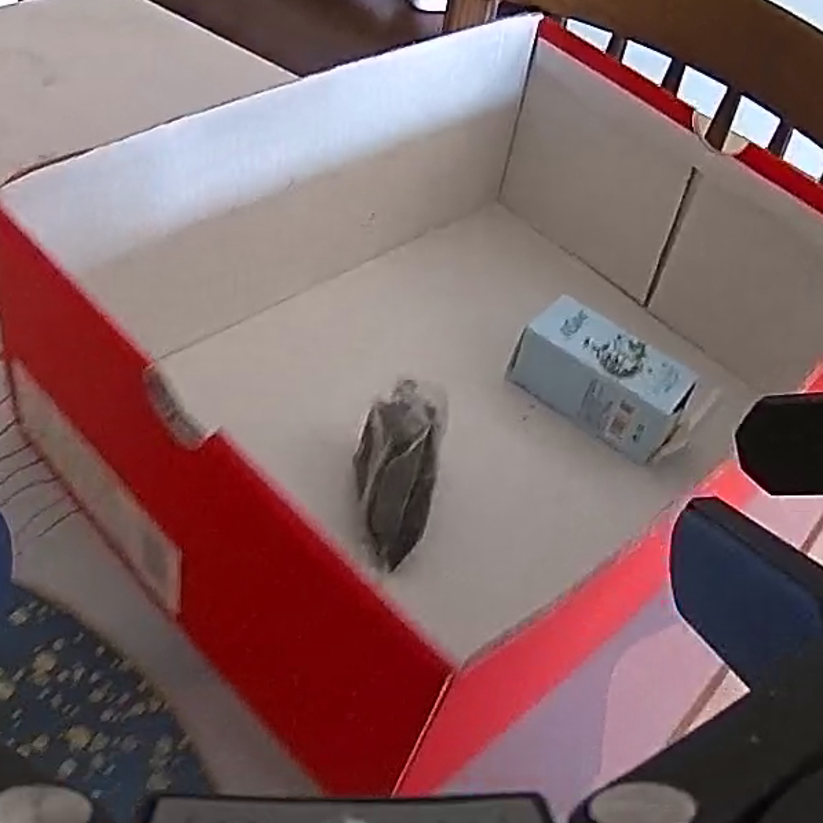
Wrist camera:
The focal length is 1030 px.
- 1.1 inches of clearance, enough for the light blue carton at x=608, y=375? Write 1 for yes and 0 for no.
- 0
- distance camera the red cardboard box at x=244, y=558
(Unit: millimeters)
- around 262 millimeters
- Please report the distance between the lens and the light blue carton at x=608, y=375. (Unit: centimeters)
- around 39.8 centimeters
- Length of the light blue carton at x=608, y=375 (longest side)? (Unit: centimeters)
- around 7.6 centimeters
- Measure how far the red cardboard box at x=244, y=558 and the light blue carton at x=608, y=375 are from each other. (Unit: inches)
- around 7.6 inches
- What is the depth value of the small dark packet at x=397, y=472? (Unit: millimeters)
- around 345 millimeters
